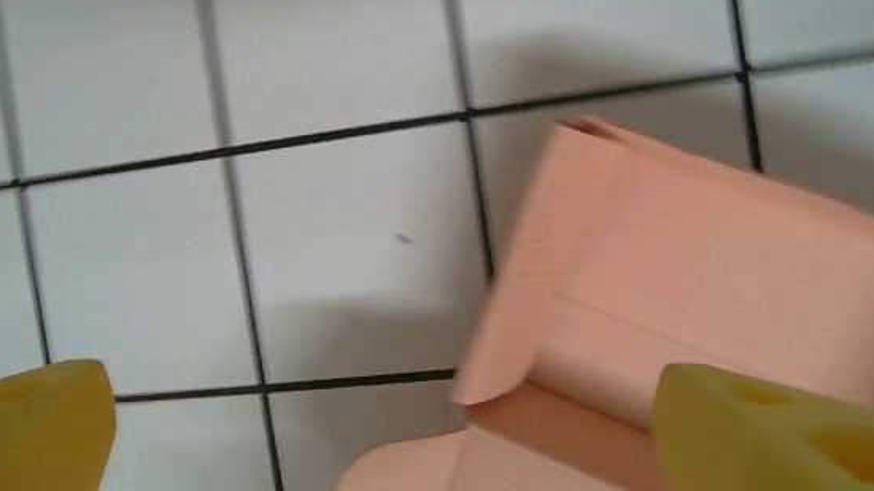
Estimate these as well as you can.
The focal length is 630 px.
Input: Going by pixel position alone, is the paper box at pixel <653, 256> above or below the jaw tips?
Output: above
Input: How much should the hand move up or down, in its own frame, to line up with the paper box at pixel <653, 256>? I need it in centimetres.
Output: down: 6 centimetres
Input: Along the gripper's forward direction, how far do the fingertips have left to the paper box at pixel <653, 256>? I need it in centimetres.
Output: roughly 13 centimetres
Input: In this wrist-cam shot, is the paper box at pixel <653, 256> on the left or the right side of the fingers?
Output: right
